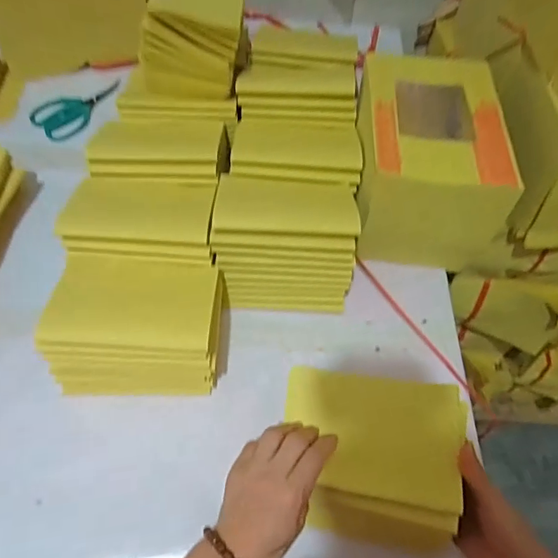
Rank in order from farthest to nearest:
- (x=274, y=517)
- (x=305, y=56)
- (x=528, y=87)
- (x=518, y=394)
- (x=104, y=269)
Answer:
(x=518, y=394), (x=305, y=56), (x=528, y=87), (x=104, y=269), (x=274, y=517)

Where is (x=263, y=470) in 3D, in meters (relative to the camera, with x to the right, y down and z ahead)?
(-0.013, 0.157, 0.377)

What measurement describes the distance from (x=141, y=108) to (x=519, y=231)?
53.2 centimetres

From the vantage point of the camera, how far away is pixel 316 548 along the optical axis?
0.427 meters

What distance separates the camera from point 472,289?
2.631 feet

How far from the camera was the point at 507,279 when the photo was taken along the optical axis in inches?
30.34

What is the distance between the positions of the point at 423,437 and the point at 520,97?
0.470 m

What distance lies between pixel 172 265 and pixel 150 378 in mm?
122

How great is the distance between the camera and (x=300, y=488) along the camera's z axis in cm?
36.2

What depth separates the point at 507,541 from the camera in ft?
1.183

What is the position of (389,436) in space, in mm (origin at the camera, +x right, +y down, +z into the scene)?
(100, 143, 416)

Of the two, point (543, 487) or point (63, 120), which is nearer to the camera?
point (63, 120)

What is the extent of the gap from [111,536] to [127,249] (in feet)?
0.941

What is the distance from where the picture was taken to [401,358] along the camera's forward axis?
1.794 feet

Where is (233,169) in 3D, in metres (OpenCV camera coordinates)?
(-0.058, -0.138, 0.579)

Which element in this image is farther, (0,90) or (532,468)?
(532,468)

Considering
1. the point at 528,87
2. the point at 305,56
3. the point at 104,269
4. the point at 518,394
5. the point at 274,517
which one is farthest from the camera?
the point at 518,394

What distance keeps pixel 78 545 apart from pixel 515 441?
135.2cm

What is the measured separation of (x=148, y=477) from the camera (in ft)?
1.557

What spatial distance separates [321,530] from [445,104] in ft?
1.645

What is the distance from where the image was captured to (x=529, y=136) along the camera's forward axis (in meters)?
0.576

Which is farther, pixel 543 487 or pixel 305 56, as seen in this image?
pixel 543 487

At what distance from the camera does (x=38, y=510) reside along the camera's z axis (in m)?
0.441
